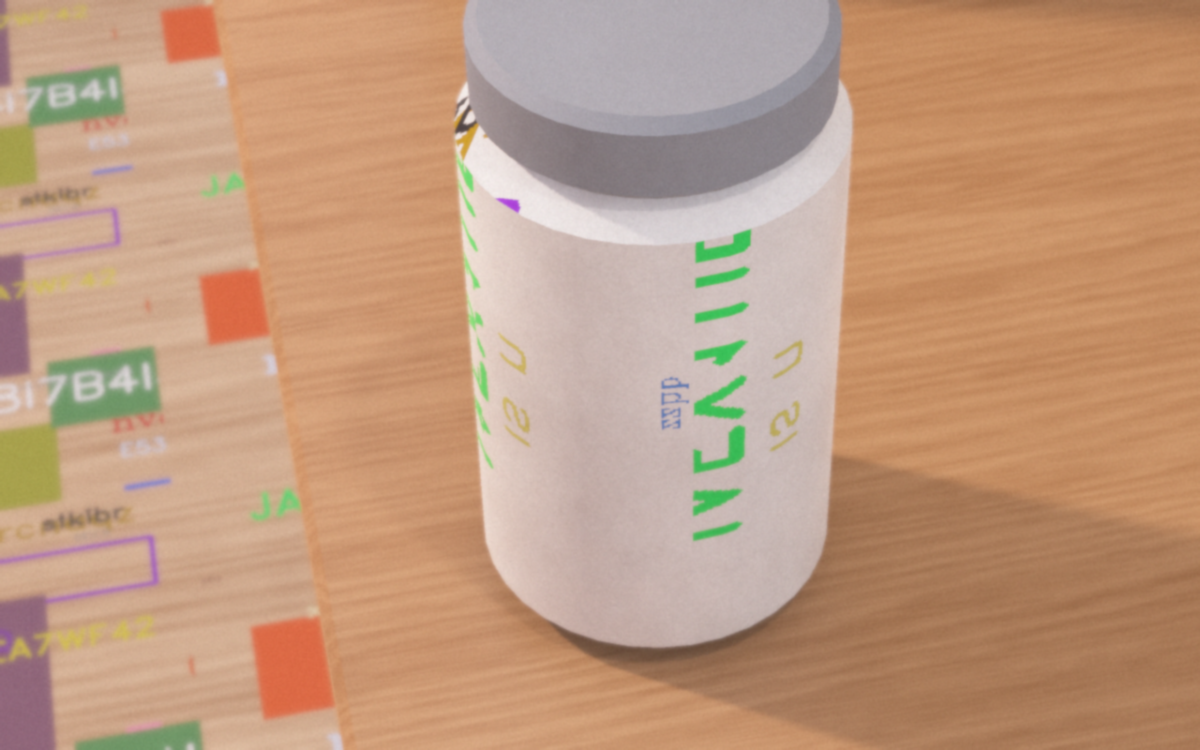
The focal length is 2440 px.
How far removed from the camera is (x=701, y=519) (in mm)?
395

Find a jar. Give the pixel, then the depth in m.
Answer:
[654, 303], 0.361 m

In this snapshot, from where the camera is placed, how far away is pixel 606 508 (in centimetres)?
39.3

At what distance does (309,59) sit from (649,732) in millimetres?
206

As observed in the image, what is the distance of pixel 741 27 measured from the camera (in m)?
0.36

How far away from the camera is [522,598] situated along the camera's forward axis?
0.42 m

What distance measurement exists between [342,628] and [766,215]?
4.73 inches

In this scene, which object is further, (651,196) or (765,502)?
(765,502)

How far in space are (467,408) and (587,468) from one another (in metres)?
0.08

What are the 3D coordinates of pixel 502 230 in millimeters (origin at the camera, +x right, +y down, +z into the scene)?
(-15, -22, 365)

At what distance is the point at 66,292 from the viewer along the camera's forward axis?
1747 mm

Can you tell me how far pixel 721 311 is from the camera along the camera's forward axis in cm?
36.5

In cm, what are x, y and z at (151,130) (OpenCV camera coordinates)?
(-34.6, -18.9, 188.2)

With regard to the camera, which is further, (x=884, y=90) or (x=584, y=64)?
(x=884, y=90)

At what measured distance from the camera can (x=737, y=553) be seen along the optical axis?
1.324 feet

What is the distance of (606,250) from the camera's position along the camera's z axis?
1.167 ft

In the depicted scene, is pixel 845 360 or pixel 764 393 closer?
pixel 764 393

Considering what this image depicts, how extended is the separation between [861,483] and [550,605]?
0.226 feet
